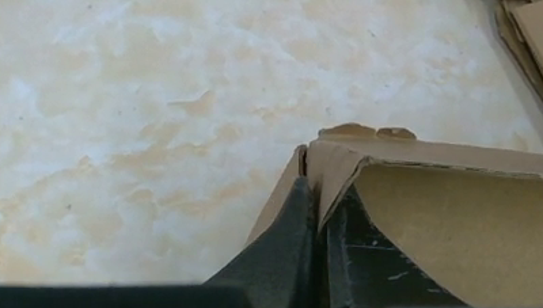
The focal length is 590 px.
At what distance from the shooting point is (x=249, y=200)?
1.113 ft

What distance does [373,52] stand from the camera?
1.272ft

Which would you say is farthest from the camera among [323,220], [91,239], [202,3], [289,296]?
[202,3]

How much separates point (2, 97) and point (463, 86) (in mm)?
286

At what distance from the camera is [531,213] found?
167 mm

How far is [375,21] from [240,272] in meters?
0.335

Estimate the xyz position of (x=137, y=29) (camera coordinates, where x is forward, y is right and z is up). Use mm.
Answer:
(363, -81, 77)

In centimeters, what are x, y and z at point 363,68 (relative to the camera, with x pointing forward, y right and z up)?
(38.2, 6.1, 5.7)

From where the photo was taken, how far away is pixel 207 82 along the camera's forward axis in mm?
359

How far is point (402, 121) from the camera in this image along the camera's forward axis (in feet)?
1.226

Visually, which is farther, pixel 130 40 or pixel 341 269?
pixel 130 40

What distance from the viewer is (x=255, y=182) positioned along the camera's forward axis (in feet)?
1.126

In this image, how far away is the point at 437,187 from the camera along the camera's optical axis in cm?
16.7

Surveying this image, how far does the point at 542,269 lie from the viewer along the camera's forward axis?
0.541 ft

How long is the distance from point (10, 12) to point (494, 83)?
314mm

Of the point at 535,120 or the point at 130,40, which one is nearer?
the point at 130,40

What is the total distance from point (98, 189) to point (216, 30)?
0.399 ft

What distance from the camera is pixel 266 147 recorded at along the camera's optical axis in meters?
0.352

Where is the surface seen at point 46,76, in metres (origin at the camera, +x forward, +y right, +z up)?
(0.343, -0.127, 0.045)

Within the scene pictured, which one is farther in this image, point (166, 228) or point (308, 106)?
point (308, 106)

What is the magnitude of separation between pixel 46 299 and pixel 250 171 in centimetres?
30.8

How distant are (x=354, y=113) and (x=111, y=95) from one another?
0.481 feet

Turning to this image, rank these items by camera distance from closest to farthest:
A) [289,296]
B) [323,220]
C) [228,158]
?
[289,296] → [323,220] → [228,158]
